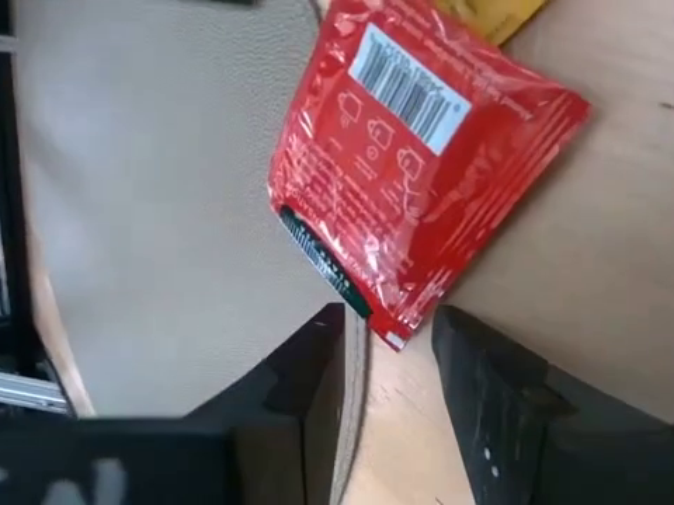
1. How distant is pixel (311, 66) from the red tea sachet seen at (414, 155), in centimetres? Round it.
approximately 4 cm
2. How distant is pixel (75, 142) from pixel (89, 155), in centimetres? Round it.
approximately 2 cm
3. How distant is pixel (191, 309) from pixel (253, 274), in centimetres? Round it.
approximately 5 cm
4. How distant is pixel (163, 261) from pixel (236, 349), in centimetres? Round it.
approximately 6 cm
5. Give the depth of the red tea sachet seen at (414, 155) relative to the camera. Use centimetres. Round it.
approximately 9 cm
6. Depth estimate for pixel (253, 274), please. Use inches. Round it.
approximately 6 in
